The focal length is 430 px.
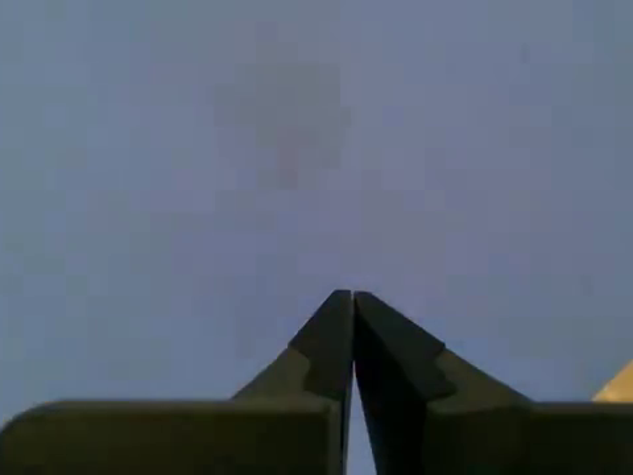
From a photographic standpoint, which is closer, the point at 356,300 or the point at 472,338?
the point at 356,300

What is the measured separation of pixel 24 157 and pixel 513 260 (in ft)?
0.50

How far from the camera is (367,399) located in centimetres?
8.8

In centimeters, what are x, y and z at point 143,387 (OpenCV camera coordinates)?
(-5.0, 4.4, 12.4)

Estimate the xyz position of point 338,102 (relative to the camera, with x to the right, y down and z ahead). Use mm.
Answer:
(7, -42, 132)

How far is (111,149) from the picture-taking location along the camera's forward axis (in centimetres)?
12.2

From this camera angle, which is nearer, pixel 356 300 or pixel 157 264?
pixel 356 300

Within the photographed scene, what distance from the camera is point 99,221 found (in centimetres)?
12.2

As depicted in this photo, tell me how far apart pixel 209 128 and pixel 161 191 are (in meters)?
0.02

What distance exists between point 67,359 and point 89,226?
0.130 ft

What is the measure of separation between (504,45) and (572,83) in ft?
0.09

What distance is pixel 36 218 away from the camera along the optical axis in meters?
0.12

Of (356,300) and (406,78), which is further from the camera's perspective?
(406,78)

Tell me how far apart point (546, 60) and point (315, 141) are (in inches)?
3.22

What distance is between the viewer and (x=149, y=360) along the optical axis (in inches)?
4.87

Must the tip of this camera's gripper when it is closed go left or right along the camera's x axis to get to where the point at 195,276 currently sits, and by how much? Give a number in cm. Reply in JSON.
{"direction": "left", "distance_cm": 4.6}

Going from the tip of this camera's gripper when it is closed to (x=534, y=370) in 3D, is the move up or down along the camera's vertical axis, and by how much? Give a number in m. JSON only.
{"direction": "down", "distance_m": 0.025}

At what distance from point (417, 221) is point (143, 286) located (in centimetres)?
8.5

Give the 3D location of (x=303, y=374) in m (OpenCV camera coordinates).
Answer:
(-0.002, 0.020, 0.063)

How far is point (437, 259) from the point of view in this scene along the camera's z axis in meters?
0.14

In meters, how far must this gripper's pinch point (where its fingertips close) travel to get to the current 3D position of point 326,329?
0.03

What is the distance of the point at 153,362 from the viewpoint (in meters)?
0.12

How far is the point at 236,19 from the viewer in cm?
13.0

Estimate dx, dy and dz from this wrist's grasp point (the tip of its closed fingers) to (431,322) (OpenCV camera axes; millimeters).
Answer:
(26, 8, 27)

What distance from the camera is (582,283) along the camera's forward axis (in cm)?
14.1
